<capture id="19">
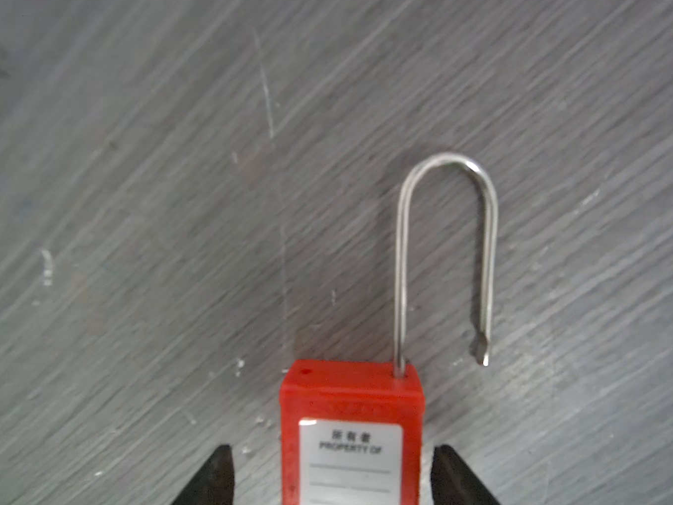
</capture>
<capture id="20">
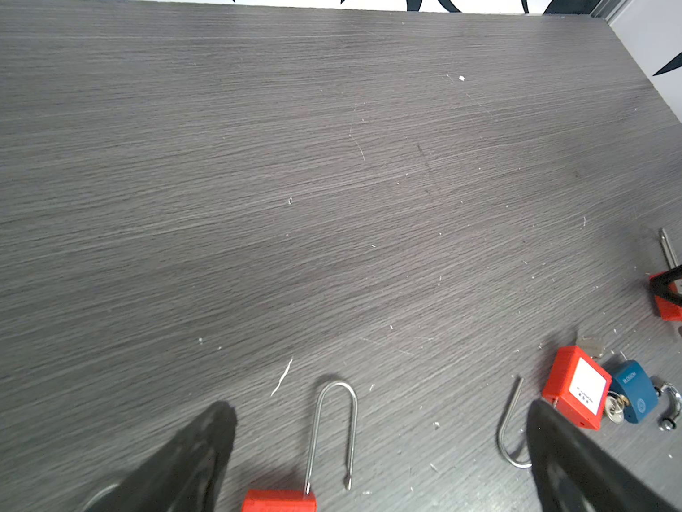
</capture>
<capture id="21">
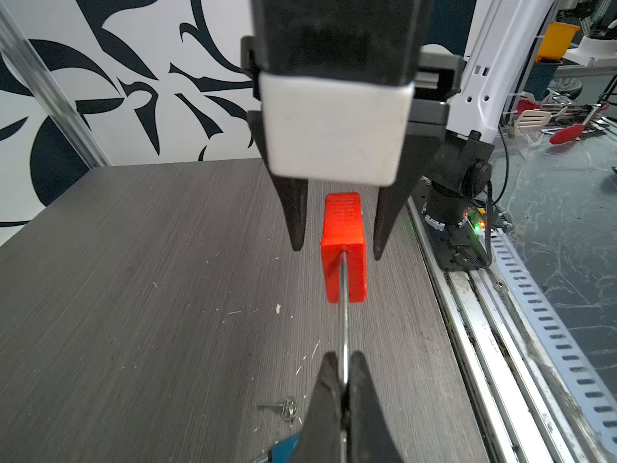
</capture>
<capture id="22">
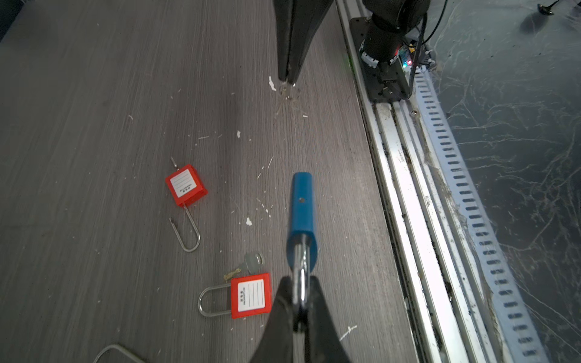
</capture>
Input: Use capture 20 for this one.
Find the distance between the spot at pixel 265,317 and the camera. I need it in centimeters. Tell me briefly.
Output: About 22.1 centimetres.
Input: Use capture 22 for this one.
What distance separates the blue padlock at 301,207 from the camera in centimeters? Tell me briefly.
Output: About 9.1 centimetres from the camera.
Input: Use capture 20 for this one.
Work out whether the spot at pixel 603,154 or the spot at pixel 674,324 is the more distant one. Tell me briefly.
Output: The spot at pixel 603,154 is more distant.
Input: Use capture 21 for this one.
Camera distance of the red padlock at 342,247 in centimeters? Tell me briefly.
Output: Depth: 11.6 centimetres.
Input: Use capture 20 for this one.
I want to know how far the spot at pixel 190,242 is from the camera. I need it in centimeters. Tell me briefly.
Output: Roughly 23.1 centimetres from the viewpoint.
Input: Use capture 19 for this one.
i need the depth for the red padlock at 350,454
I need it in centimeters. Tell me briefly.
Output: 9.0 centimetres, roughly.
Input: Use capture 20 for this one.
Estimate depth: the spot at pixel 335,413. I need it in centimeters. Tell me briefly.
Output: It's roughly 20.7 centimetres from the lens.
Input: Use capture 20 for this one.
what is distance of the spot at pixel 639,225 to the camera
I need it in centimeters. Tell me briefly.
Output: Its depth is about 32.4 centimetres.
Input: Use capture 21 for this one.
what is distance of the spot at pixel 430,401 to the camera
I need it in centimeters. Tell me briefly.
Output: Approximately 25.6 centimetres.
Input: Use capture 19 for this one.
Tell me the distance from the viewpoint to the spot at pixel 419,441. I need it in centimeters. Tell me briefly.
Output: I'd estimate 8.8 centimetres.
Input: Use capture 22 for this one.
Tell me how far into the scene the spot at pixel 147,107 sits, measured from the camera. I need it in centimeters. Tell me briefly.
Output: Depth: 35.6 centimetres.
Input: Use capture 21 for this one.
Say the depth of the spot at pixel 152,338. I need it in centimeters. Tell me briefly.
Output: The camera is 35.3 centimetres from the spot at pixel 152,338.
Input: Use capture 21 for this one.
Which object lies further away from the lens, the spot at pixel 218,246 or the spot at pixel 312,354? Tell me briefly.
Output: The spot at pixel 218,246, I'd say.
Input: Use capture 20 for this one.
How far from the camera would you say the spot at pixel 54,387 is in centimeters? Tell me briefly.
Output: The camera is 19.1 centimetres from the spot at pixel 54,387.
